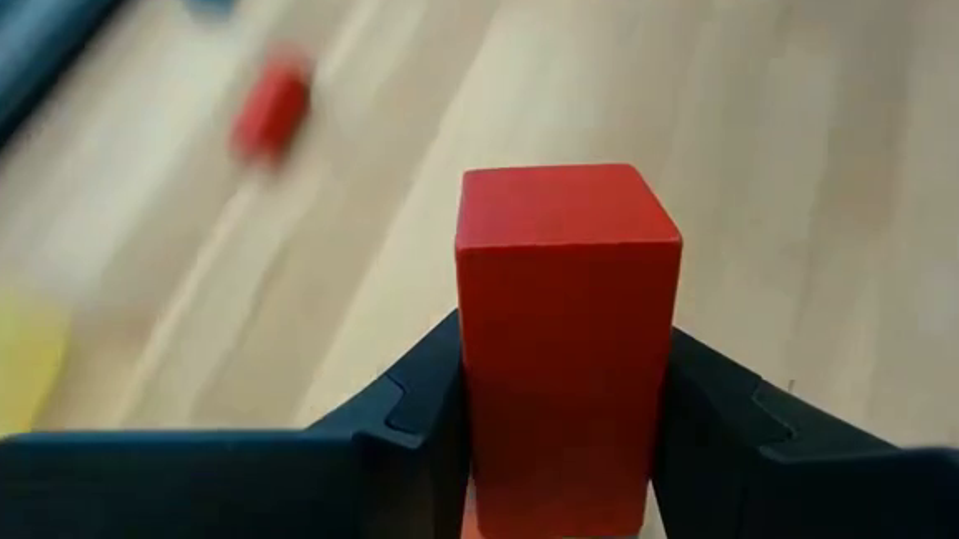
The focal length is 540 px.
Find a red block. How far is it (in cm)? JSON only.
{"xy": [569, 241], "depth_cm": 7.0}
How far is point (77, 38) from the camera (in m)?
0.345
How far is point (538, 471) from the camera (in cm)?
8.7
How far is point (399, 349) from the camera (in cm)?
28.9
